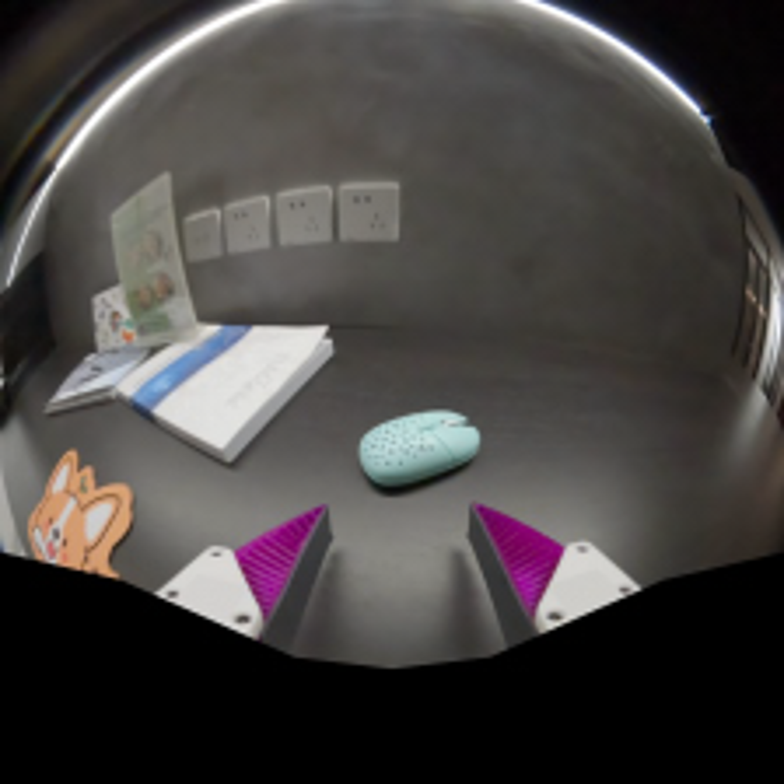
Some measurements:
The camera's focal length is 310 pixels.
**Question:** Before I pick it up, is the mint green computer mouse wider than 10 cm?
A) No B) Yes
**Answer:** A

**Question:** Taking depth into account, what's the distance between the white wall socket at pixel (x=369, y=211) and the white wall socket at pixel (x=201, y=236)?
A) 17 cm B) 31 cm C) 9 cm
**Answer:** B

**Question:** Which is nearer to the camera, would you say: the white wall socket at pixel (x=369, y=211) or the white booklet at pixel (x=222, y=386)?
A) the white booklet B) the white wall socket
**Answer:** A

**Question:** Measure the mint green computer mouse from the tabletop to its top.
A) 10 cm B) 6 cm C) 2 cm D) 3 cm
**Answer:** D

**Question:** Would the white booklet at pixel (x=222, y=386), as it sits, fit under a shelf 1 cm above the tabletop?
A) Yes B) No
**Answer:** B

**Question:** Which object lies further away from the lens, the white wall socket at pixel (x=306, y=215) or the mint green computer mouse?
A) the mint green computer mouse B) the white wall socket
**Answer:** B

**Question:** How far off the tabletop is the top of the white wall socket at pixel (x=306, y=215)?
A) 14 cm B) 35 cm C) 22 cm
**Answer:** C

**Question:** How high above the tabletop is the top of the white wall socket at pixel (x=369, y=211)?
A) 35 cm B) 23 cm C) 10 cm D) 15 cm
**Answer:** B

